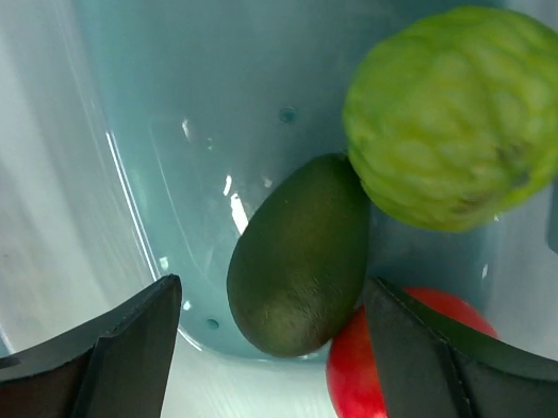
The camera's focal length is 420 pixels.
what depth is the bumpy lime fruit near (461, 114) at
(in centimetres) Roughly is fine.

12 centimetres

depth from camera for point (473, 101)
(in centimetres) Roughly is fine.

11 centimetres

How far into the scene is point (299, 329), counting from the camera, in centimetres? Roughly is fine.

17 centimetres

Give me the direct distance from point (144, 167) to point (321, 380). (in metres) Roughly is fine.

0.17 metres

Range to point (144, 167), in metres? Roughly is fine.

0.22 metres

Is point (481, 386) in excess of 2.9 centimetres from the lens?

yes

